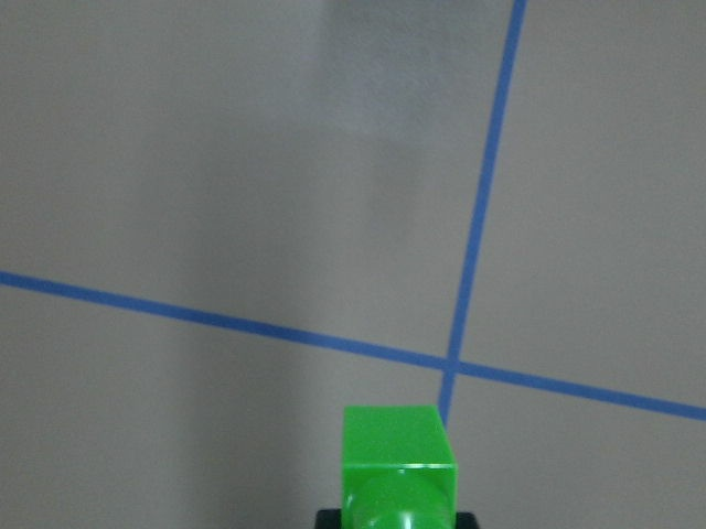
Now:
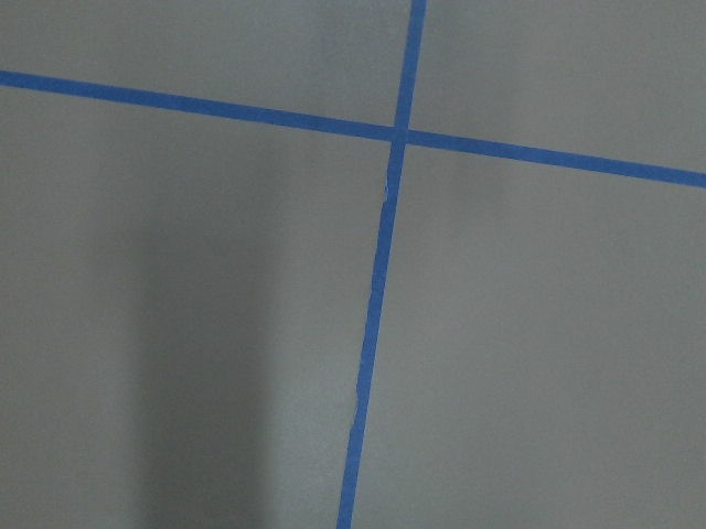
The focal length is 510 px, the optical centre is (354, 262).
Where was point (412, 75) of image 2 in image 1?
[462, 311]
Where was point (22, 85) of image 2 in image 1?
[121, 304]
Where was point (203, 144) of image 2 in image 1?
[275, 364]
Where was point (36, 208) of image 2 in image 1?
[125, 412]
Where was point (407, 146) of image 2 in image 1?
[457, 374]
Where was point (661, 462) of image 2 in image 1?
out of view
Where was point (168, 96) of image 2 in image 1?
[247, 320]
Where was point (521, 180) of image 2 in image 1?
[555, 407]
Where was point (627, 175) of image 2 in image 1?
[650, 408]
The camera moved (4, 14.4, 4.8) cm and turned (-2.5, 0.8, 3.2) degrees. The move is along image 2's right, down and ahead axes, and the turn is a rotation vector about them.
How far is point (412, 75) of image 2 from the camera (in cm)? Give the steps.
In image 1: (462, 311)
Lens distortion: small
Without the rotation = (462, 311) rotated by (2.5, -0.8, -3.2) degrees = (456, 283)
Parallax in y = 283 - 75 = 208 px
Pixels from centre = 283 - 262 = 21 px
Depth = (focal length * move down - pixels from centre * move ahead) / parallax = (510 * 14.4 - 21 * 4.8) / 208 = (7344 - 100.8) / 208 = 7243.2 / 208 = 34.8 cm
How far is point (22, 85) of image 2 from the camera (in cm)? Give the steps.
In image 1: (121, 304)
Lens distortion: small
Without the rotation = (121, 304) rotated by (2.5, -0.8, -3.2) degrees = (115, 295)
Parallax in y = 295 - 85 = 210 px
Pixels from centre = 295 - 262 = 33 px
Depth = (focal length * move down - pixels from centre * move ahead) / parallax = (510 * 14.4 - 33 * 4.8) / 210 = (7344 - 158.4) / 210 = 7185.6 / 210 = 34.2 cm
